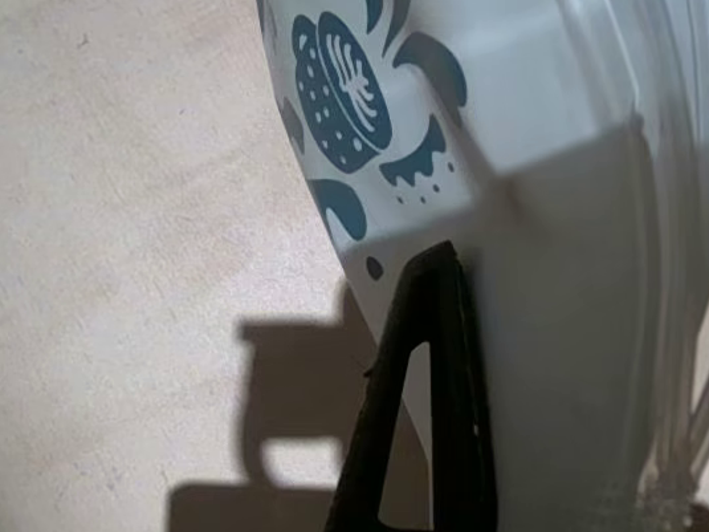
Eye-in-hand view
**Question:** Quick one: depth of point (x=190, y=271)?
**Answer:** About 18.7 cm

**Question:** depth from camera for point (x=69, y=320)
**Answer:** About 18.7 cm

**Question:** Range to point (x=357, y=44)?
**Answer:** About 11.7 cm

**Question:** Check: point (x=406, y=178) nearer than 6 cm to camera? Write 1 for yes and 0 for no.
**Answer:** 0

**Question:** For this image, determine the depth of point (x=146, y=49).
**Answer:** About 19.2 cm

**Question:** How far would I have to move to get from point (x=53, y=507) to point (x=406, y=178) in a straight line?
**Answer:** About 11.8 cm

**Question:** How far off is point (x=202, y=476) from whoever took this picture?
**Answer:** About 18.2 cm

**Question:** How far does the camera sit from point (x=53, y=507)?
**Answer:** About 18.5 cm

